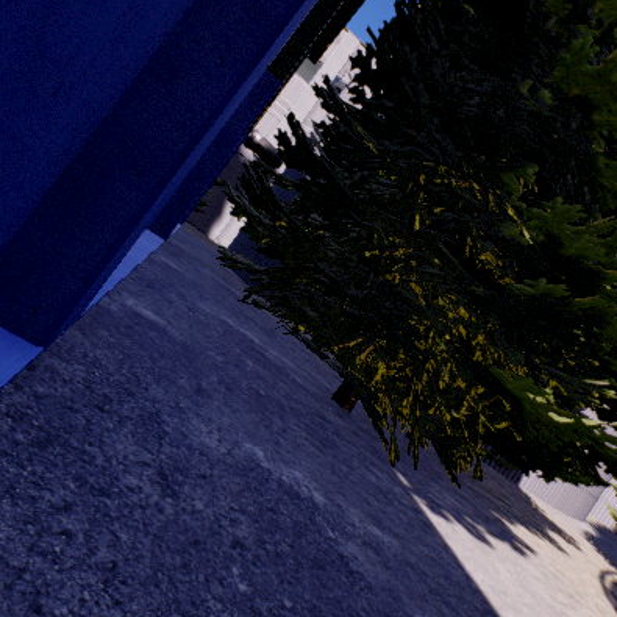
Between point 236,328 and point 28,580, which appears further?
point 236,328

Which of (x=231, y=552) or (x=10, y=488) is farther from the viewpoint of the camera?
(x=231, y=552)

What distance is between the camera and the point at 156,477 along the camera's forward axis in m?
2.82

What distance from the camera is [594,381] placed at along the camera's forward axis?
7.68 metres

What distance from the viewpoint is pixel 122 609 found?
6.24 feet

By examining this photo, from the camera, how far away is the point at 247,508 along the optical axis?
3128 millimetres

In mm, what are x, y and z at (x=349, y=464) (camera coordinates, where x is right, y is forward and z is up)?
(448, 5341, -1606)

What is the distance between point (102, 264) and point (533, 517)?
10546 millimetres

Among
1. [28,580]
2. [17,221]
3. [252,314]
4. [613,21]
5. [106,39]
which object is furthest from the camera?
[252,314]

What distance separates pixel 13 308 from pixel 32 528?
158cm

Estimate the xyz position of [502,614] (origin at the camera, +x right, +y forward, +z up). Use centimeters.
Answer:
(162, 421, -251)

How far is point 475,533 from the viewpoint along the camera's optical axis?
6.12m

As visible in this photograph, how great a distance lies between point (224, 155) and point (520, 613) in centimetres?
1122

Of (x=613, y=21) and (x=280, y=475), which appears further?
(x=613, y=21)

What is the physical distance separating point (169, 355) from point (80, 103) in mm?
2754

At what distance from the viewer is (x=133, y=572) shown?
2.10 m

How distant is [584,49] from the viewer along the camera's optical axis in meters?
5.12

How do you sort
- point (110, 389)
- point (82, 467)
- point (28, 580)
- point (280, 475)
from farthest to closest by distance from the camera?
point (280, 475)
point (110, 389)
point (82, 467)
point (28, 580)

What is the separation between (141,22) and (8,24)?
110 centimetres

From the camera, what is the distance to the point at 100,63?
2.35 metres

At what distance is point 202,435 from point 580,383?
20.7ft

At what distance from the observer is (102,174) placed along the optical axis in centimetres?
306

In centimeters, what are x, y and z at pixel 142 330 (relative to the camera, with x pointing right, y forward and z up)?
(-157, 501, -19)
